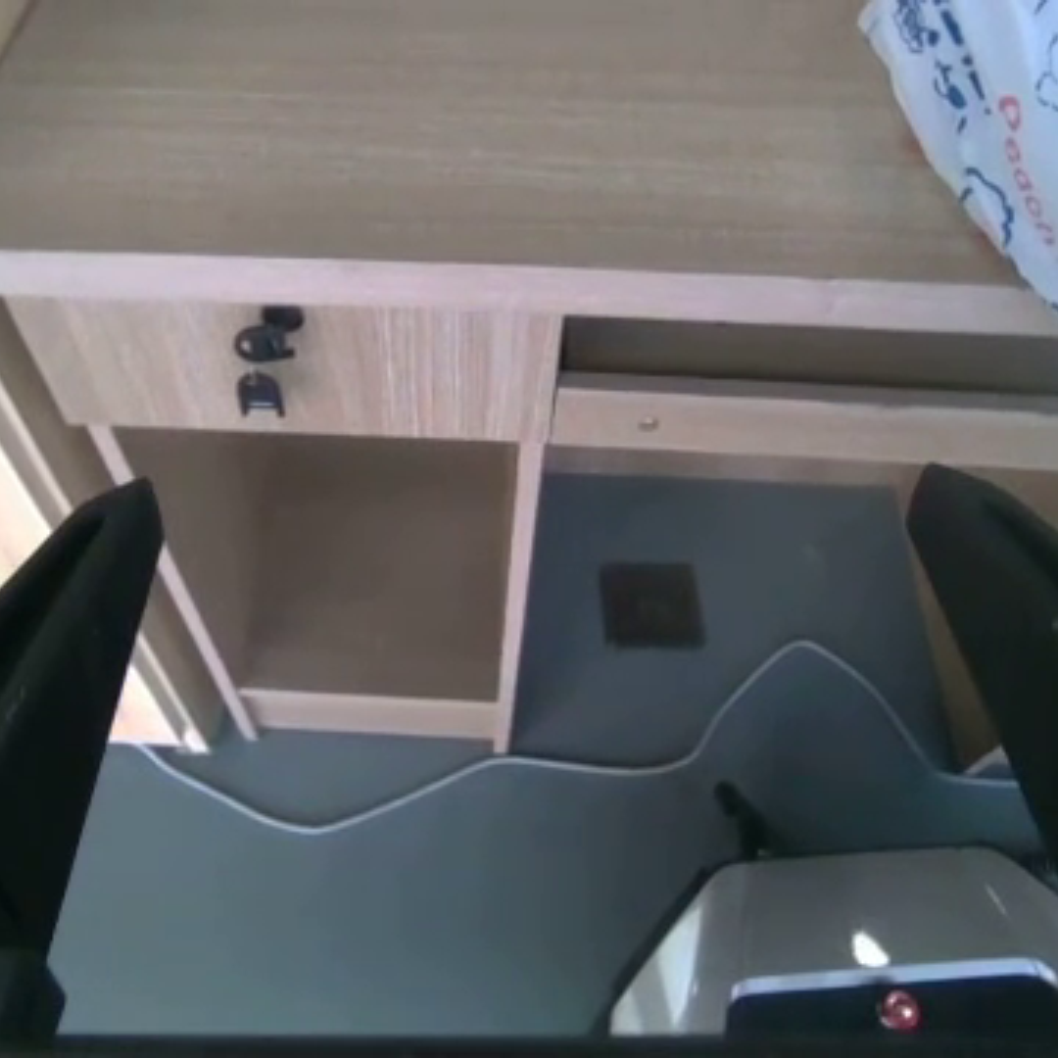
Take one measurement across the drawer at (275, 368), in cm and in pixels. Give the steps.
True span ≈ 26.8 cm
Edge pixels: (37, 360), (554, 379)
Apparent span = sqrt((554 - 37)^2 + (379 - 360)^2) = 517 px
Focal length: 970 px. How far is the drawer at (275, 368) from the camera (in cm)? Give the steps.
Distance from the camera = focal length * true span / apparent span = 970 * 26.8 / 517 = 50.3 cm
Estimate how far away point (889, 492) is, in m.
1.154
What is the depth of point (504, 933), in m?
0.899
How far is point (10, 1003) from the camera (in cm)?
6.4
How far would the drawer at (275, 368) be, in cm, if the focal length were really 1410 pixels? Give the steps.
Distance from the camera = focal length * true span / apparent span = 1410 * 26.8 / 517 = 73.1 cm
